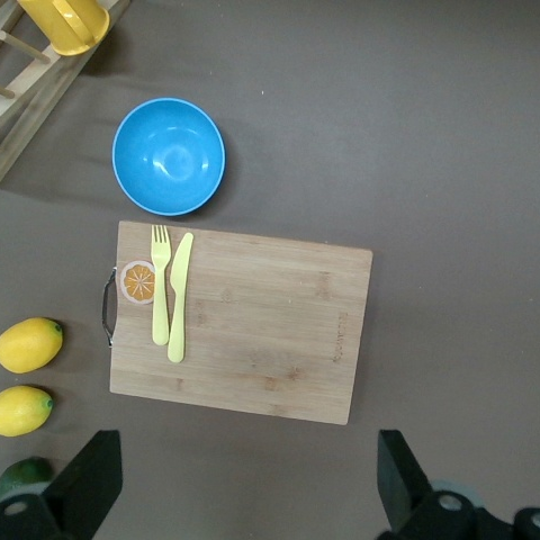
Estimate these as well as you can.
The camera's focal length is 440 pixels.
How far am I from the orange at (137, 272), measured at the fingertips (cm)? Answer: 44.7
